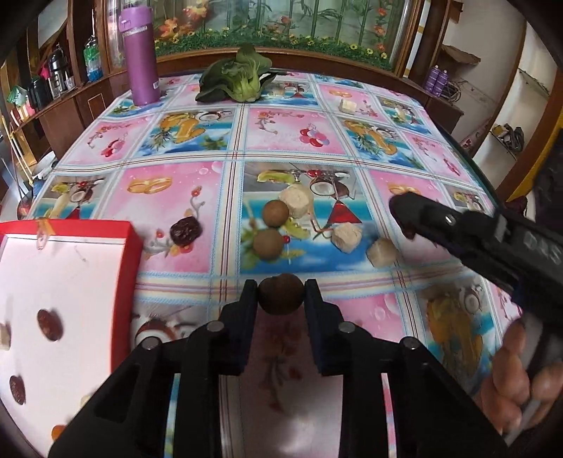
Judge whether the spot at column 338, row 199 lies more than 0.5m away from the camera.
No
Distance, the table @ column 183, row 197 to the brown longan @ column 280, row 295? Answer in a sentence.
It's about 0.132m.
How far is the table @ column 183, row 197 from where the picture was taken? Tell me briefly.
Approximately 0.185m.
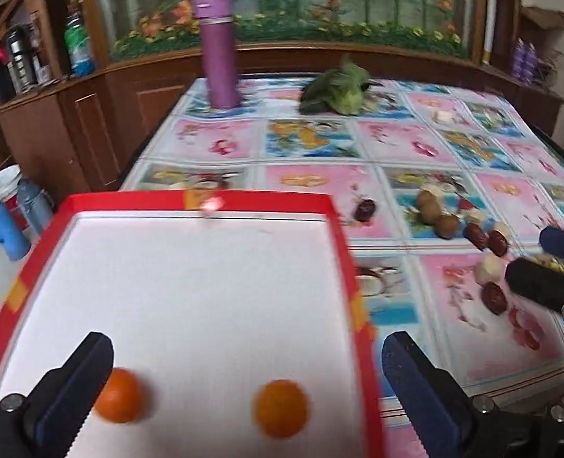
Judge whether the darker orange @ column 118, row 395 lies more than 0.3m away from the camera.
No
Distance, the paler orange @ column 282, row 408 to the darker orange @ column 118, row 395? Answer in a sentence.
It's about 0.088m.
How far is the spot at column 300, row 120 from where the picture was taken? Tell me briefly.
Approximately 0.494m.
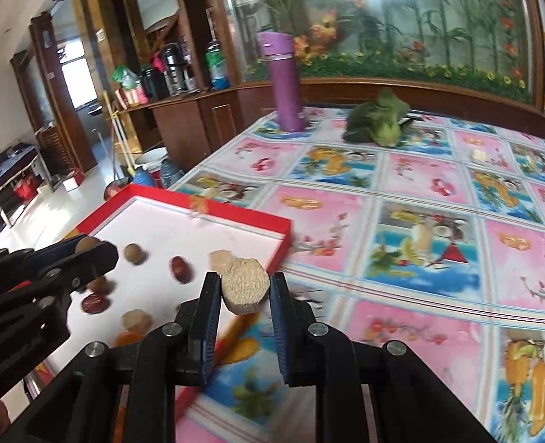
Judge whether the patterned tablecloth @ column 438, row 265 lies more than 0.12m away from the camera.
Yes
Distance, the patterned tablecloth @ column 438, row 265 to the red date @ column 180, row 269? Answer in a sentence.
It's about 0.250m.
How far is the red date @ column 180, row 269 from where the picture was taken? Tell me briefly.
Approximately 0.230m.
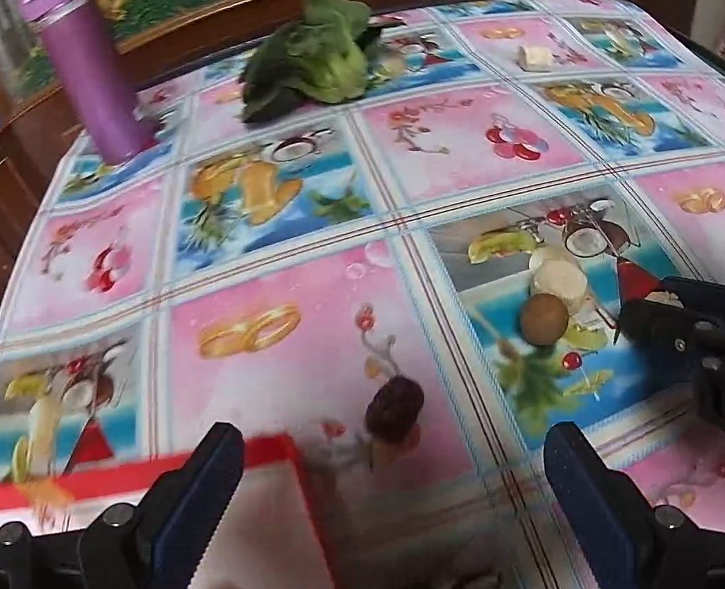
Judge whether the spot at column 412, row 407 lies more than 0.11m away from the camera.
Yes
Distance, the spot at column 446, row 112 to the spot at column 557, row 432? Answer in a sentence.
It's about 0.266m.
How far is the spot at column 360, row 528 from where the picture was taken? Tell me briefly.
Approximately 0.140m.
